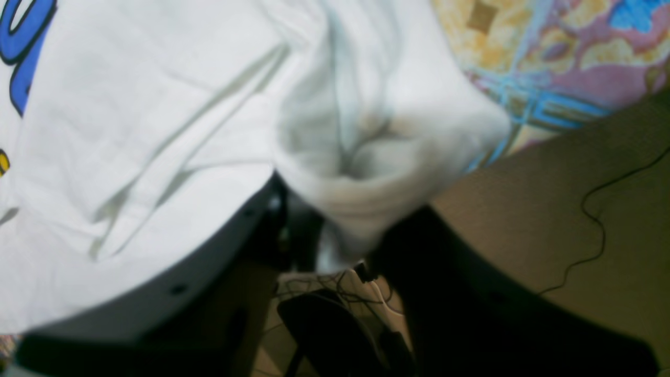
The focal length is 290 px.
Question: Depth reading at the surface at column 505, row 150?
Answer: Approx. 8.5 cm.

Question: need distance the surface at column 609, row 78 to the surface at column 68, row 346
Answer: Approx. 13.4 cm.

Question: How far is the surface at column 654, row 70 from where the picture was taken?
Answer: Approx. 7.8 cm.

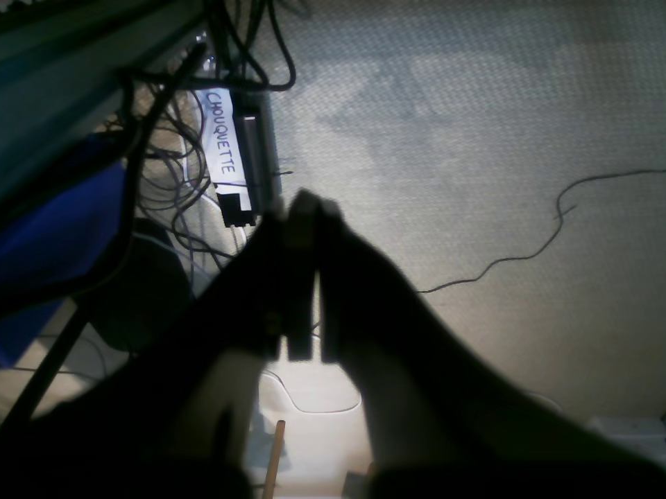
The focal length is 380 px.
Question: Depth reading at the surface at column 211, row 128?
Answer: Approx. 59.0 cm.

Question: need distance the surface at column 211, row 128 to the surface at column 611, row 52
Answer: Approx. 63.2 cm.

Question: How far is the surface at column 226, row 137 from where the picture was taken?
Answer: Approx. 60.2 cm.

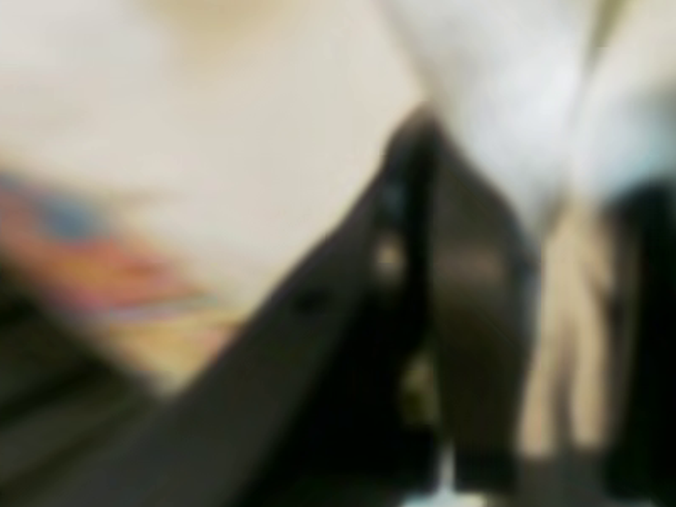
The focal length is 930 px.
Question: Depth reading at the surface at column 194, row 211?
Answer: Approx. 20.0 cm.

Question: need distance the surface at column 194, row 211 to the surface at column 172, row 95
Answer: Approx. 2.4 cm.

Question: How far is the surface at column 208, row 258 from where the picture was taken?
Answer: Approx. 20.2 cm.

